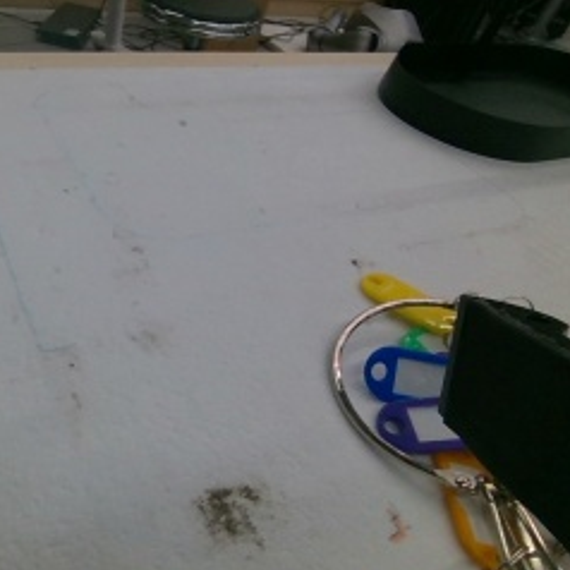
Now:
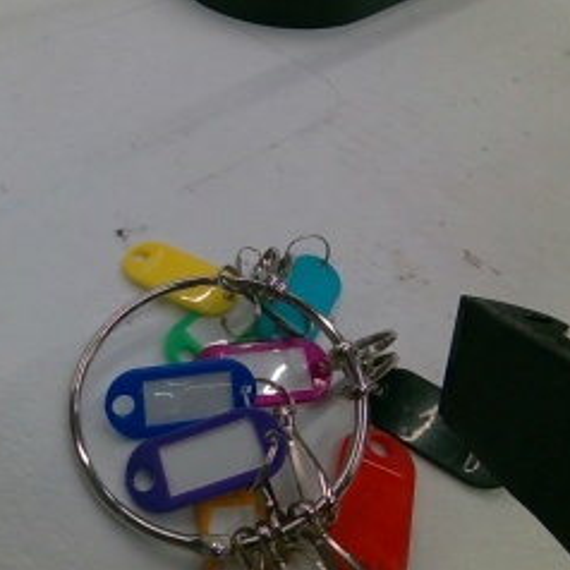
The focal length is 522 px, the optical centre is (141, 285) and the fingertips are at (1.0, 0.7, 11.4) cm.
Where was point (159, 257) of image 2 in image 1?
[390, 285]
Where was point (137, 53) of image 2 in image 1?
[354, 144]
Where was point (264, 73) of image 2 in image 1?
[460, 181]
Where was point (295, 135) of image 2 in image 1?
[489, 231]
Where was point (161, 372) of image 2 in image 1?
[412, 354]
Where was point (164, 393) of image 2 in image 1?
[411, 371]
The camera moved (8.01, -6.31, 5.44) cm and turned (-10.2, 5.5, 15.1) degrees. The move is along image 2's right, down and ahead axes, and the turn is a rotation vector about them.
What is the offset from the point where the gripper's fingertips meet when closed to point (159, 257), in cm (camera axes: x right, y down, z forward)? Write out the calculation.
Match in image 1: (390, 285)
Lens distortion: small
Without the rotation = (390, 285) rotated by (10.2, -5.5, -15.1) degrees = (317, 136)
Parallax in x = 317 - 159 = 158 px
Pixels from centre = 317 - 141 = 176 px
Depth = (focal length * move right - pixels from centre * move ahead) / parallax = (522 * 8.01 - 176 * 5.44) / 158 = (4181.22 - 957.44) / 158 = 3223.78 / 158 = 20.4 cm
Right of the camera = (x - centre x) * depth / focal length = (159 - 141) * 20.4 / 522 = 0.7 cm
Down from the camera = (y - centre y) * depth / focal length = (257 - 285) * 20.4 / 522 = -1.1 cm
Offset = (right, down, depth) - fingertips = (0.7, -1.1, 20.4) - (1.0, 0.7, 11.4) = (-0.3, -1.8, 9.0) cm
Between the fingers? no
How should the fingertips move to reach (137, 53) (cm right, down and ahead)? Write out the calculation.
Match in image 1: (354, 144)
Lens distortion: small
Without the rotation = (354, 144) rotated by (10.2, -5.5, -15.1) degrees = (254, -3)
Parallax in x = 254 - 137 = 117 px
Pixels from centre = 254 - 141 = 113 px
Depth = (focal length * move right - pixels from centre * move ahead) / parallax = (522 * 8.01 - 113 * 5.44) / 117 = (4181.22 - 614.72) / 117 = 3566.5 / 117 = 30.5 cm
Right of the camera = (x - centre x) * depth / focal length = (137 - 141) * 30.5 / 522 = -0.2 cm
Down from the camera = (y - centre y) * depth / focal length = (53 - 285) * 30.5 / 522 = -13.6 cm
Offset = (right, down, depth) - fingertips = (-0.2, -13.6, 30.5) - (1.0, 0.7, 11.4) = (-1.2, -14.3, 19.1) cm
Between the fingers? no
